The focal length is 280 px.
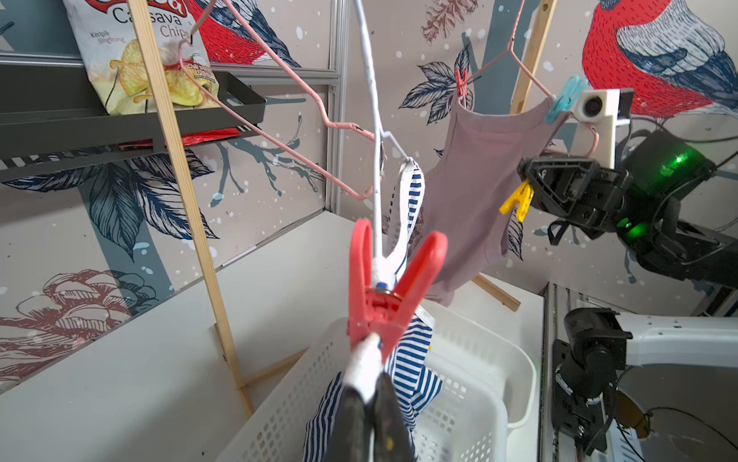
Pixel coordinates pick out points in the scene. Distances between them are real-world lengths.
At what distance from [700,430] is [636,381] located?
0.089 metres

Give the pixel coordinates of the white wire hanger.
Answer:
[367,57]

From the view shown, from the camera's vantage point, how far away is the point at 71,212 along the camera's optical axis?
1.540 ft

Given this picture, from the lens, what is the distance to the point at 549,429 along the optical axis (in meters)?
0.468

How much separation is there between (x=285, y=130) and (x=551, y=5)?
0.656 m

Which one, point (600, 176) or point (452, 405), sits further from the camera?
point (452, 405)

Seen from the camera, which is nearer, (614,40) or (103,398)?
(103,398)

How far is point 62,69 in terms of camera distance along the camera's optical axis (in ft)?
1.177

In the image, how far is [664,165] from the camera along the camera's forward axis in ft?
1.138

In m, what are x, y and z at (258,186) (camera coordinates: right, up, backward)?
(-0.318, 0.121, -0.813)

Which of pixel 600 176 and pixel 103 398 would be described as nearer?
pixel 600 176

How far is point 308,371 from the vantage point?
400mm

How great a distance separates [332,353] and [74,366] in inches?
16.89

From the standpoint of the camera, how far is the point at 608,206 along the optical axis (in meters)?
0.319

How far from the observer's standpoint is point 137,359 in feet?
1.576

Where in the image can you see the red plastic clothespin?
(385, 296)

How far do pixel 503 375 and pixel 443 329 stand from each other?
0.406 ft

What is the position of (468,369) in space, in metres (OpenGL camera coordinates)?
(0.185, -0.240, -0.541)

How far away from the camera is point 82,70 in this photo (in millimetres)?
373
